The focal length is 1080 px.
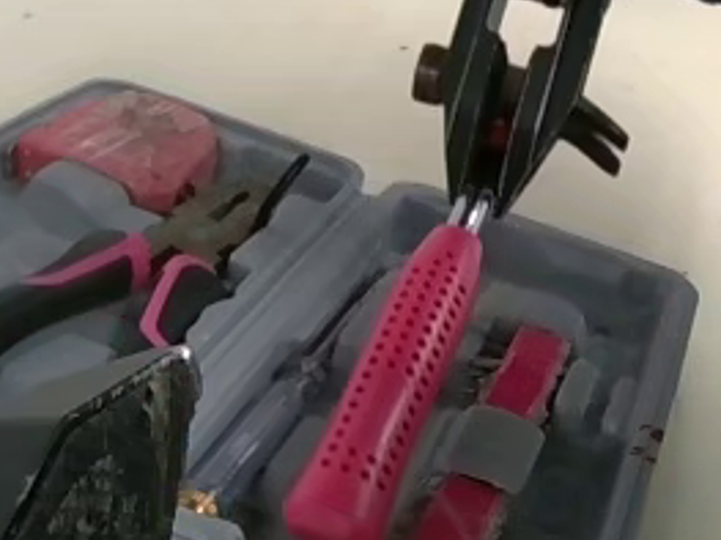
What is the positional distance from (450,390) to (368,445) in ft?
0.173

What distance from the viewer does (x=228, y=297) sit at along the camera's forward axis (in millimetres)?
307

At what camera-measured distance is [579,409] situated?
294 mm

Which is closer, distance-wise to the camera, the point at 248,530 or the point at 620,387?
the point at 248,530

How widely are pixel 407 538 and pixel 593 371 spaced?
0.095 metres

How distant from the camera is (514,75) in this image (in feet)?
1.081

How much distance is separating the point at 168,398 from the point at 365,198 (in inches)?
10.64

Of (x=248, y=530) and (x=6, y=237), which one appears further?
(x=6, y=237)

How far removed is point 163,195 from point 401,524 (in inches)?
5.93

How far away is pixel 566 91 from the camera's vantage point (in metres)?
0.310

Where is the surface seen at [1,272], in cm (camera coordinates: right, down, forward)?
(-10.1, 0.1, 31.4)

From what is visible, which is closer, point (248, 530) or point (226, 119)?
point (248, 530)

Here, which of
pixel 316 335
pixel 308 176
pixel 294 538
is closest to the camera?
pixel 294 538

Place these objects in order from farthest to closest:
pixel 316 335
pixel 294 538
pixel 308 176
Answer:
1. pixel 308 176
2. pixel 316 335
3. pixel 294 538

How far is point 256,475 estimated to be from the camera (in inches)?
10.05

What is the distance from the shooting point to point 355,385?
10.52 inches

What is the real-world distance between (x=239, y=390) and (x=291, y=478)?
0.095 feet

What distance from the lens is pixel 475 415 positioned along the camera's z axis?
0.280m

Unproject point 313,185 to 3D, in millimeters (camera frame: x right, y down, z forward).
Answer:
(-15, -29, 379)

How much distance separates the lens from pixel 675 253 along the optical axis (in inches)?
15.93

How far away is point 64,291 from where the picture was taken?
299 mm

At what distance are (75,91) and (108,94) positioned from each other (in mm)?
12

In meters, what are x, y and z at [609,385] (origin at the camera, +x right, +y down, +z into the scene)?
(0.073, 0.034, 0.308)
